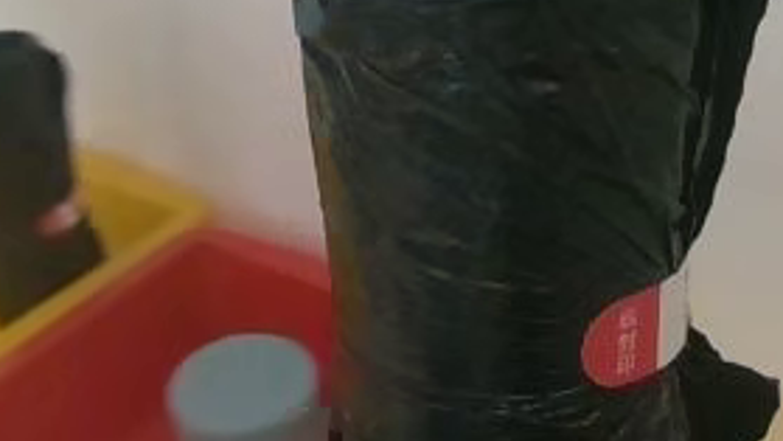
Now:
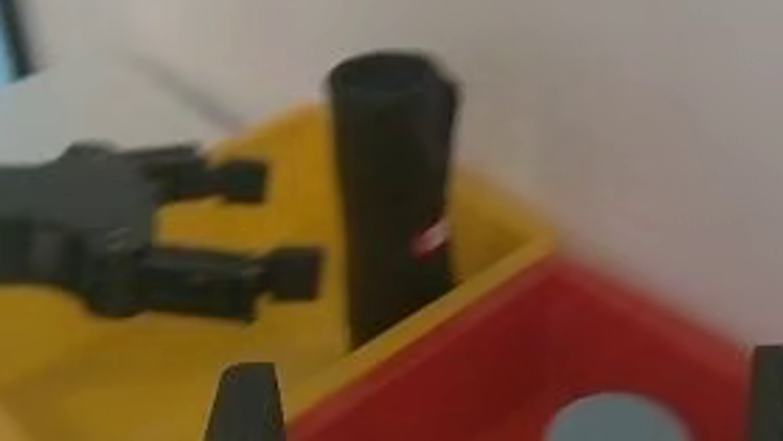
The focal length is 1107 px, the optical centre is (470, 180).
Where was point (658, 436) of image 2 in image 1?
[284, 367]
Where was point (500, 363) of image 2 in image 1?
[156, 340]
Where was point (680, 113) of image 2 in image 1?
[292, 58]
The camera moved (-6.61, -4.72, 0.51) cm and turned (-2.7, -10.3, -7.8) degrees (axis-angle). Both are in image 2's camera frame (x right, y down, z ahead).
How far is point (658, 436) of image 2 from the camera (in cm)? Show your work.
In image 1: (284, 367)
Lens distortion: small
With the camera's turn undone = (284, 367) rotated by (2.7, 10.3, 7.8) degrees = (465, 298)
Disparity in x = 465 - 658 = -193 px
Pixels from centre = 465 - 470 = -5 px
Depth = (focal length * move right - pixels from centre * move ahead) / disparity = (1107 * (-6.61) - (-5) * 0.51) / (-193) = (-7317.27 - (-2.55)) / (-193) = -7314.72 / (-193) = 37.9 cm
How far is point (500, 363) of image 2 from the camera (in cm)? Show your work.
In image 1: (156, 340)
Lens distortion: small
With the camera's turn undone = (156, 340) rotated by (2.7, 10.3, 7.8) degrees = (349, 253)
Disparity in x = 349 - 500 = -151 px
Pixels from centre = 349 - 470 = -121 px
Depth = (focal length * move right - pixels from centre * move ahead) / disparity = (1107 * (-6.61) - (-121) * 0.51) / (-151) = (-7317.27 - (-61.71)) / (-151) = -7255.56 / (-151) = 48.1 cm
